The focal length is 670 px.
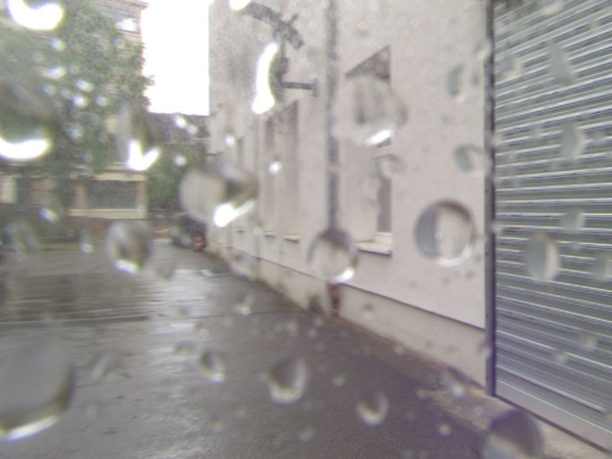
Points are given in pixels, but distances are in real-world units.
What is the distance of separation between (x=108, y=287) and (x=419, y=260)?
9.67 metres

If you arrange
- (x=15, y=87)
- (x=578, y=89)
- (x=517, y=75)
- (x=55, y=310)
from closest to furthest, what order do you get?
(x=578, y=89), (x=517, y=75), (x=55, y=310), (x=15, y=87)

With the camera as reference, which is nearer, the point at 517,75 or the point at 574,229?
the point at 574,229

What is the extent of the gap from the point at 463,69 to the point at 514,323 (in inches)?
88.1

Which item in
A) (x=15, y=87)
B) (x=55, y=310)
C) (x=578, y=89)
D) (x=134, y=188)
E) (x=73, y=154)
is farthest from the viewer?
(x=134, y=188)

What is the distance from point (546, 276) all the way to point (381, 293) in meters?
3.47

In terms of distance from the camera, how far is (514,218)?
5050 millimetres

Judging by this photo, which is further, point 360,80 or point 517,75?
point 360,80

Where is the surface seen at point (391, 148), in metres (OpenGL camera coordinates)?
(1.15, 1.03, -8.75)

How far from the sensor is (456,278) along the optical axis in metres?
6.01

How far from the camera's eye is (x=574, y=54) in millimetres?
4265

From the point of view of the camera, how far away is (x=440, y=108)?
6275mm

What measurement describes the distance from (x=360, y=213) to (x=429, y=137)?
2891 millimetres

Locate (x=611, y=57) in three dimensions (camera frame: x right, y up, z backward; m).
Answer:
(1.86, 1.01, -3.87)

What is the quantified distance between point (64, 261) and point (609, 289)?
1984cm

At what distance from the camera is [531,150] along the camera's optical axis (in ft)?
16.4

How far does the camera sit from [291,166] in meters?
12.4

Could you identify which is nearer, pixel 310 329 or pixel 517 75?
pixel 517 75

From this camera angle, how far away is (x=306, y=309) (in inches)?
426

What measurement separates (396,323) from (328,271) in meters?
2.24

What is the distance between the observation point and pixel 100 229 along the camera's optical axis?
52.9 m

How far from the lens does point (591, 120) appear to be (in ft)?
13.5

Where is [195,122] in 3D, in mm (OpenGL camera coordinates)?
(-3424, 3269, -21869)
